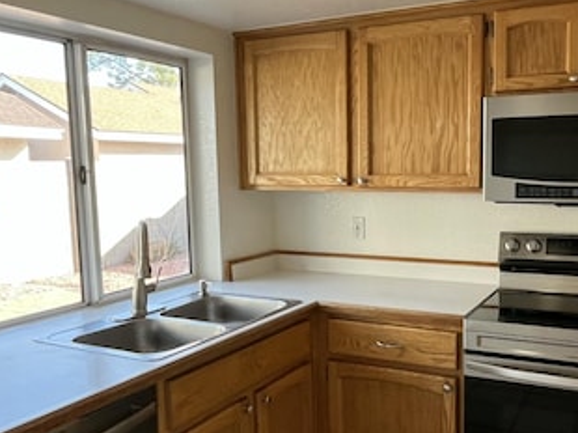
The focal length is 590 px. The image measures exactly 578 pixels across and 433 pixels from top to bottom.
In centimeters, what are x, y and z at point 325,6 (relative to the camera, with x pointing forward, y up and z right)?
(245, 86, 16)

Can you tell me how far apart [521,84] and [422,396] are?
4.12 feet

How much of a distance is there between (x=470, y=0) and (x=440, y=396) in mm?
1547

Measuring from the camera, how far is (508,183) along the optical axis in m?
2.20

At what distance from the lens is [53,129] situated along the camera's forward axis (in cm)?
237

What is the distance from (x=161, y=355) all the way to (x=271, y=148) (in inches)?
52.1

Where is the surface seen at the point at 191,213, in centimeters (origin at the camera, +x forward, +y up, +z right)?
(296, 1, -46)

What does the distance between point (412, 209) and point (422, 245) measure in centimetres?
18

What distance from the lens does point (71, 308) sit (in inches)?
97.1

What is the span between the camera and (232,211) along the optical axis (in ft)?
9.73

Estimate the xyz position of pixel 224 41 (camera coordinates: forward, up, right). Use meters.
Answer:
(2.90, 0.82, -0.29)

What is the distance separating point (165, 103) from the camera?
2.83 metres

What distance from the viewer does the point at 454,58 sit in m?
2.35

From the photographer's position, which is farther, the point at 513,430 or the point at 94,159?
the point at 94,159

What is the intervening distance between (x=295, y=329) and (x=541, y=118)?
48.7 inches

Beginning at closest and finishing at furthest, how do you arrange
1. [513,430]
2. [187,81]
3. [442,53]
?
[513,430]
[442,53]
[187,81]

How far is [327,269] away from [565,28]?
1.60m

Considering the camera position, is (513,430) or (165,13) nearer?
(513,430)

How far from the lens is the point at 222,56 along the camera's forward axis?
2894mm

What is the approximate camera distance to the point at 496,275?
2.56 meters

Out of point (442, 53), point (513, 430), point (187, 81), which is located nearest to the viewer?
point (513, 430)

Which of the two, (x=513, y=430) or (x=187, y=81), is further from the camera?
(x=187, y=81)

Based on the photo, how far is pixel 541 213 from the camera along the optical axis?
2.45m
